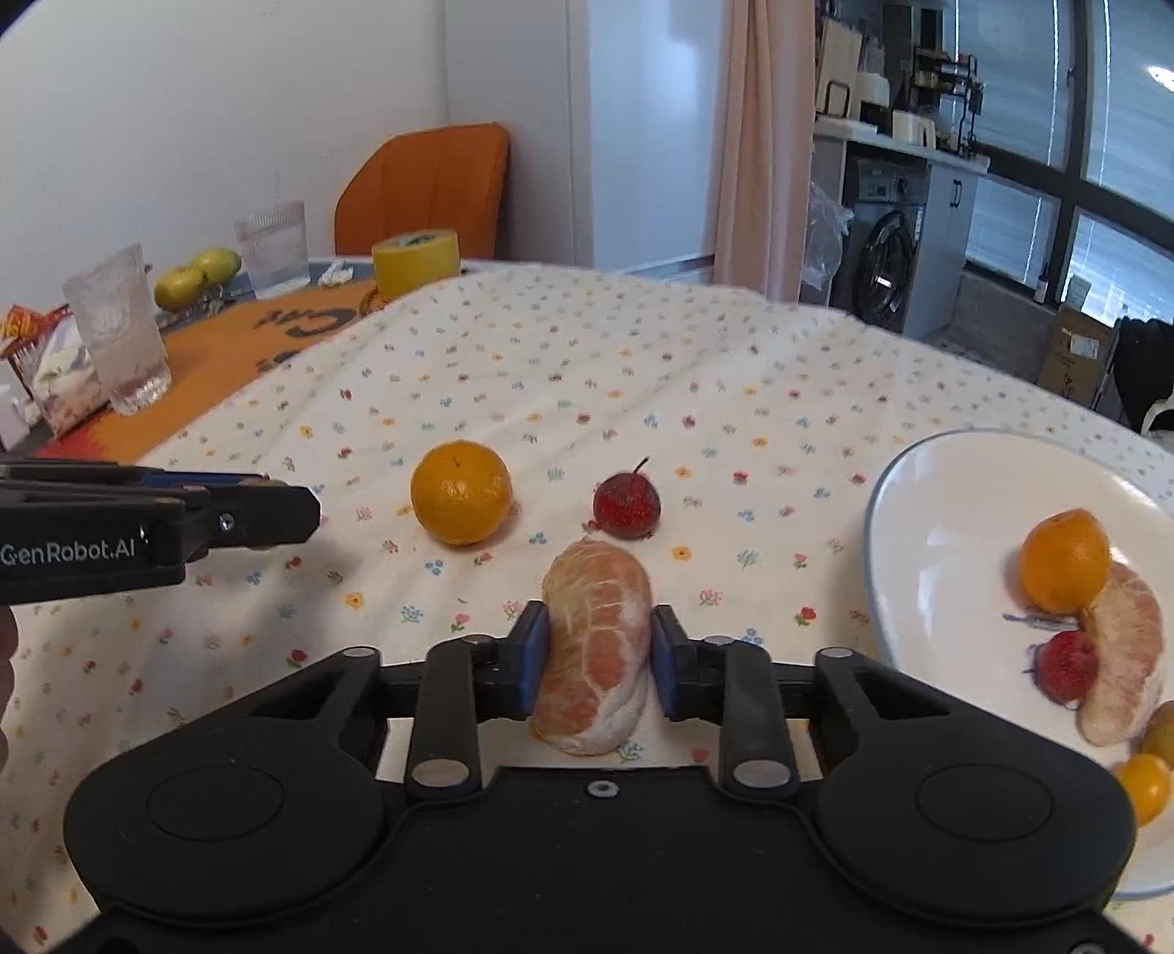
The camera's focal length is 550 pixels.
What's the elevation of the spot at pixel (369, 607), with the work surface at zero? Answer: approx. 0.0 cm
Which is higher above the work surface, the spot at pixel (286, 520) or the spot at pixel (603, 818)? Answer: the spot at pixel (603, 818)
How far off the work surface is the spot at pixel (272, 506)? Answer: approx. 5.6 cm
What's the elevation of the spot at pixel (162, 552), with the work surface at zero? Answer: approx. 8.1 cm
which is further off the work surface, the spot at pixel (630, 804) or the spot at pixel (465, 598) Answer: the spot at pixel (630, 804)
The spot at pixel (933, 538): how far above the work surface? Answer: approx. 1.8 cm
